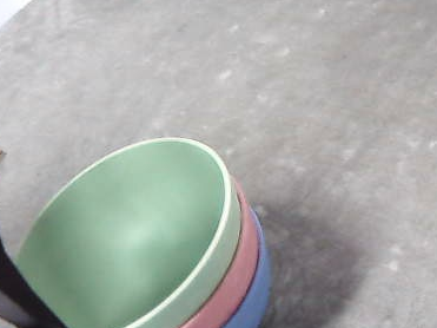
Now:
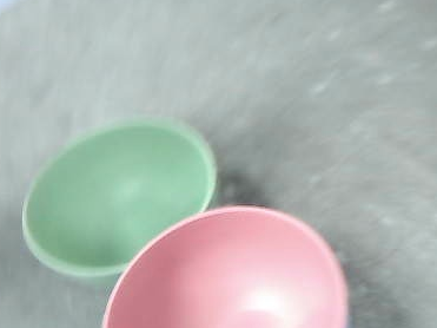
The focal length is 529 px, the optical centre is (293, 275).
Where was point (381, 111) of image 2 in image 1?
[280, 80]
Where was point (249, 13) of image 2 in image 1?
[152, 35]
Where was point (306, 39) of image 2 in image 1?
[206, 42]
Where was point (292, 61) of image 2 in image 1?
[195, 63]
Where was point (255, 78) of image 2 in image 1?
[163, 85]
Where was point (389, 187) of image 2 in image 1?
[296, 140]
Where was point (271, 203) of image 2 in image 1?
hidden
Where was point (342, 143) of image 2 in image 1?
[248, 116]
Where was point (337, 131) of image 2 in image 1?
[243, 107]
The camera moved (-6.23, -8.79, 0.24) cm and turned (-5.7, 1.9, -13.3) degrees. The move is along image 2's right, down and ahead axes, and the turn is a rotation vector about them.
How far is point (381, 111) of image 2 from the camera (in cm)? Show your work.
Match in image 1: (280, 80)
Lens distortion: small
Corrected for the turn = (280, 80) rotated by (5.7, -1.9, 13.3) degrees = (315, 19)
Shift in y = 19 - 111 = -92 px
Pixels from centre = 19 - 275 = -256 px
Depth = (focal length * move down - pixels from centre * move ahead) / shift = (529 * (-8.79) - (-256) * 0.24) / (-92) = (-4649.91 - (-61.44)) / (-92) = -4588.47 / (-92) = 49.9 cm
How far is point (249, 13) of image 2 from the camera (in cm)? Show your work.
Match in image 1: (152, 35)
Lens distortion: small
Corrected for the turn = (152, 35) rotated by (5.7, -1.9, 13.3) degrees = (194, -64)
Shift in y = -64 - 13 = -77 px
Pixels from centre = -64 - 275 = -339 px
Depth = (focal length * move down - pixels from centre * move ahead) / shift = (529 * (-8.79) - (-339) * 0.24) / (-77) = (-4649.91 - (-81.36)) / (-77) = -4568.55 / (-77) = 59.3 cm
